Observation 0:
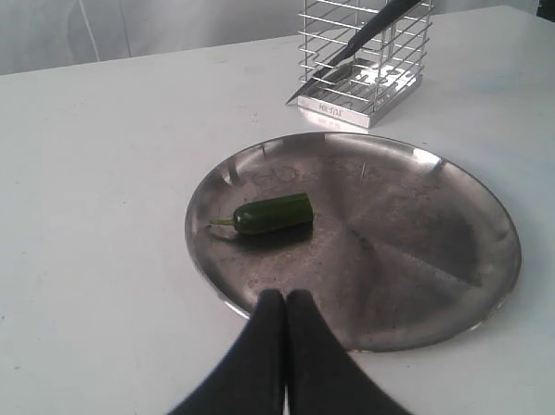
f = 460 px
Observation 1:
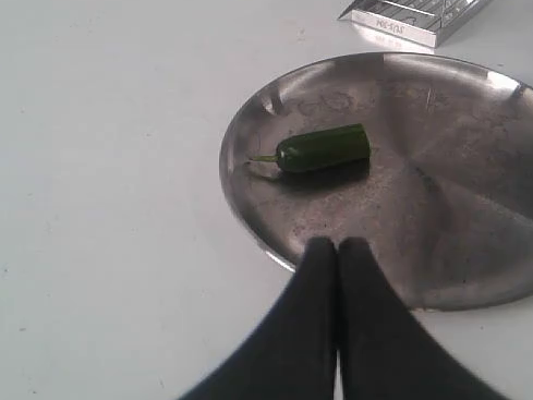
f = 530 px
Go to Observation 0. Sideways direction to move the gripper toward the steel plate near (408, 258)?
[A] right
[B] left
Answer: A
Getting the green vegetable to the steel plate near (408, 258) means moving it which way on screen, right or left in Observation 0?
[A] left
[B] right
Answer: B
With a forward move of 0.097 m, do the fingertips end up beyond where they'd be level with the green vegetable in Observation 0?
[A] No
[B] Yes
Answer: A
